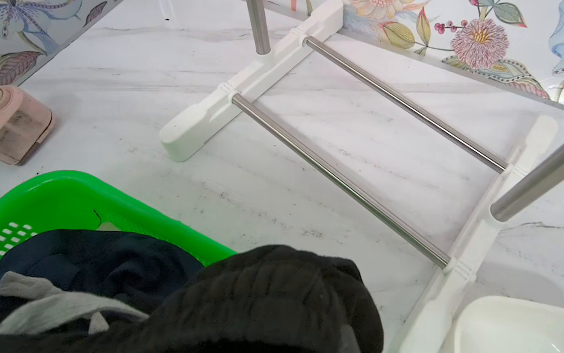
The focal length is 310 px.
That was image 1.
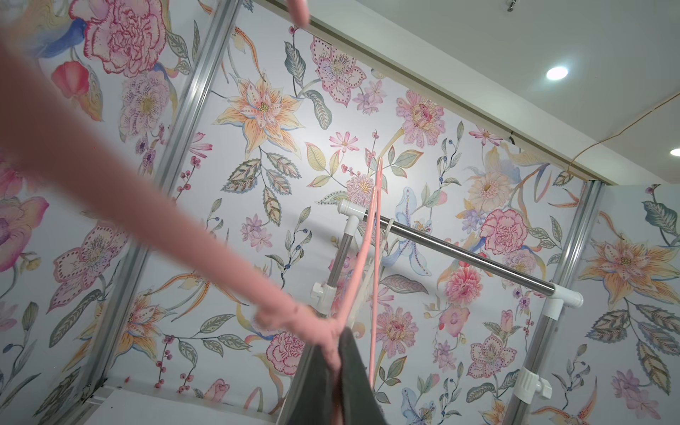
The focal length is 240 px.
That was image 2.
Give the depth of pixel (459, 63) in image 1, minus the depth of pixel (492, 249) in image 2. -244 mm.
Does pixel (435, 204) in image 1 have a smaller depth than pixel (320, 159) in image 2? Yes.
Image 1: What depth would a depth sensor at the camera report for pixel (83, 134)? Around 513 mm.
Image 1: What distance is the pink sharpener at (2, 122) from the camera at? Around 458 mm.
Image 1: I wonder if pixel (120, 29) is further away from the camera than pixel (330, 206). Yes.
